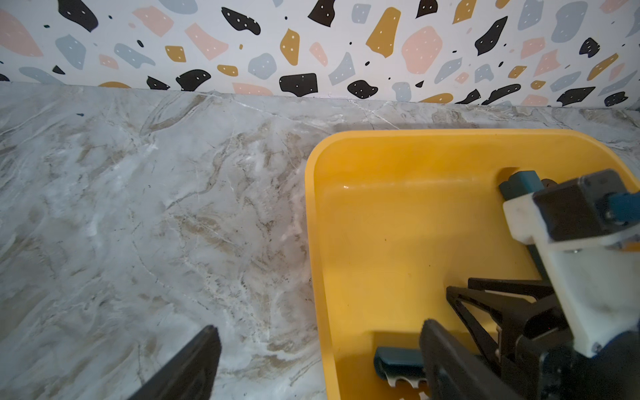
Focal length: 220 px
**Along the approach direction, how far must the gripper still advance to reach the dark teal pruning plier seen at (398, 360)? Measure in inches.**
Estimated 1.8 inches.

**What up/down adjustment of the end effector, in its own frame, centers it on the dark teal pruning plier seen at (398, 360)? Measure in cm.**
Shift 9.5 centimetres down.

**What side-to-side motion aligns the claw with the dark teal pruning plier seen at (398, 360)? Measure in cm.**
Just about 6.6 centimetres to the right.

